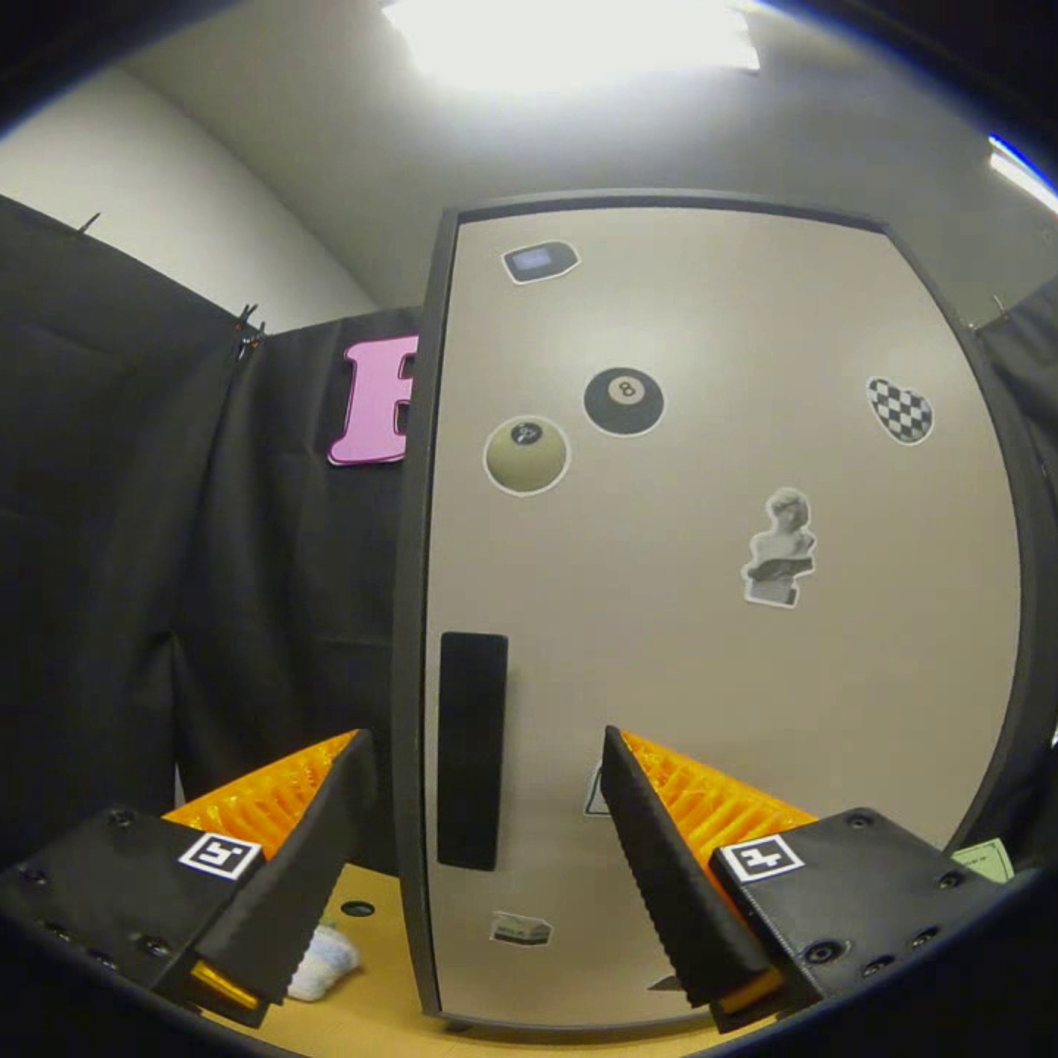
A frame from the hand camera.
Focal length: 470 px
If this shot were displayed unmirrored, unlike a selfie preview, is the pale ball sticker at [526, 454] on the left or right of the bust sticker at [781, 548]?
left
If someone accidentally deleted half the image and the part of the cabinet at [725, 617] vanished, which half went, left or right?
right
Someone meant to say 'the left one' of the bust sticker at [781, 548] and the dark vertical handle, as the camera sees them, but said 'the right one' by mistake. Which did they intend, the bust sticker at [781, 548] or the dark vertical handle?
the dark vertical handle
